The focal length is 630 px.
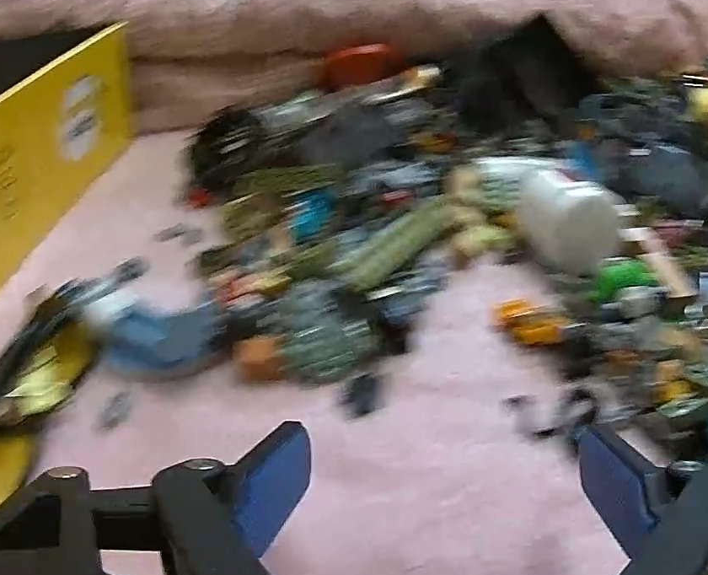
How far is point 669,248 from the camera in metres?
0.281

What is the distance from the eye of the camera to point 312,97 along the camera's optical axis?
456 millimetres

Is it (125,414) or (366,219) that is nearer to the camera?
(125,414)

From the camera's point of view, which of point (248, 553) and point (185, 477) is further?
point (185, 477)

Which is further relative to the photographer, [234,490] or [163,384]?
[163,384]

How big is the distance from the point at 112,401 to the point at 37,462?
3.8 centimetres

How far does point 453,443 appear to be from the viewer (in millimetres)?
200

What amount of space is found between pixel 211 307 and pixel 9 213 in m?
0.173

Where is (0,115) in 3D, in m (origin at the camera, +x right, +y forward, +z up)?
(-0.191, 0.288, 0.089)

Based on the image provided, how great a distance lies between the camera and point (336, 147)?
377 millimetres

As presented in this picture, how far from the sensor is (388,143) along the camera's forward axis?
1.217ft

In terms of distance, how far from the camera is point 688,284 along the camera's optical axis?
0.800ft

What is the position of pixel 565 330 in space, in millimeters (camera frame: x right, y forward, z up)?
(78, 223, -16)

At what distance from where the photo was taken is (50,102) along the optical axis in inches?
13.39

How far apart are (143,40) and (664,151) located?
38.3 centimetres

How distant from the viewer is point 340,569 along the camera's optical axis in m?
0.165

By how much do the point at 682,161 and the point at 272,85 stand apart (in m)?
0.303

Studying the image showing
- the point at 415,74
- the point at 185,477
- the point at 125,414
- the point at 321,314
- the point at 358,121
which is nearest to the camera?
the point at 185,477

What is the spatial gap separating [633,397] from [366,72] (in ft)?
1.099

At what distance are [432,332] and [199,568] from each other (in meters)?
0.186

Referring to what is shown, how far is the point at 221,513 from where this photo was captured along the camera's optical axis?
87mm

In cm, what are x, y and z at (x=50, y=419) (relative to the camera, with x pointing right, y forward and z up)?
(-11.9, 22.1, -5.0)

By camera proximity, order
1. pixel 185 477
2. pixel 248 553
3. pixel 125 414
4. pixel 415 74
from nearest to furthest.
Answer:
pixel 248 553 < pixel 185 477 < pixel 125 414 < pixel 415 74
